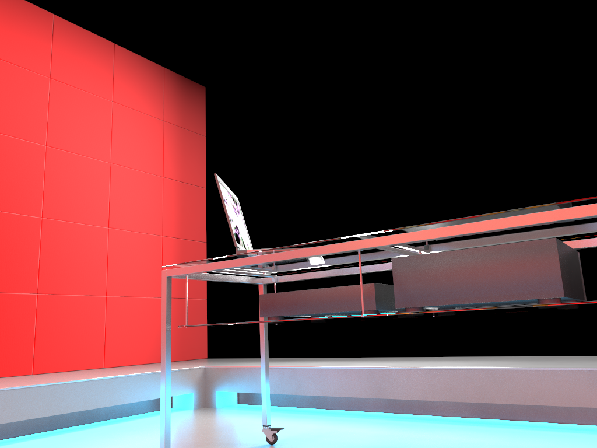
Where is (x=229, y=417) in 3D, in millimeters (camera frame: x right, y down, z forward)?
(-376, 1055, 2814)

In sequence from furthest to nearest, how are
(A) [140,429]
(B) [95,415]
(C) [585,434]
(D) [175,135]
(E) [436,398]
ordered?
(D) [175,135], (B) [95,415], (A) [140,429], (E) [436,398], (C) [585,434]

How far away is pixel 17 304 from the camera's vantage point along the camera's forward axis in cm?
320

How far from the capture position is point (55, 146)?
11.7 feet

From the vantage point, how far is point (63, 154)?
11.8 ft

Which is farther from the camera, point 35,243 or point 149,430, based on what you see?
point 35,243

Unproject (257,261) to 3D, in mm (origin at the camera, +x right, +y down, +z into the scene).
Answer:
(-123, 112, 1564)

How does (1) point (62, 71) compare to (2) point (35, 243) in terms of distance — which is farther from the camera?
(1) point (62, 71)

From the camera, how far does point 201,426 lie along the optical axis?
258 cm

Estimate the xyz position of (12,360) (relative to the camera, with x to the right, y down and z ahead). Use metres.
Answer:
(-1.73, 0.83, 3.13)

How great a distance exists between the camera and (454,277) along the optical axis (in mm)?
1362

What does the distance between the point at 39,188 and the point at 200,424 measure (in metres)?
1.92

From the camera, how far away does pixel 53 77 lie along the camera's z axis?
143 inches

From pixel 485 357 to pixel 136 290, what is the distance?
2510 mm

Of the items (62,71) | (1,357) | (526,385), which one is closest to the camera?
(526,385)

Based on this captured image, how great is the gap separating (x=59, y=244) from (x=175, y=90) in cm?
179

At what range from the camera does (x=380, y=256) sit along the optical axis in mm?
1777

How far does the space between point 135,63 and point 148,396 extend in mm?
2699

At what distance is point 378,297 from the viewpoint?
150 cm

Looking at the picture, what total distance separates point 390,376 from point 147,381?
54.3 inches

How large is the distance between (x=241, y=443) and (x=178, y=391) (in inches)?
42.3

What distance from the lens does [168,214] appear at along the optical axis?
169 inches

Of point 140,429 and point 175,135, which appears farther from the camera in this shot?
point 175,135
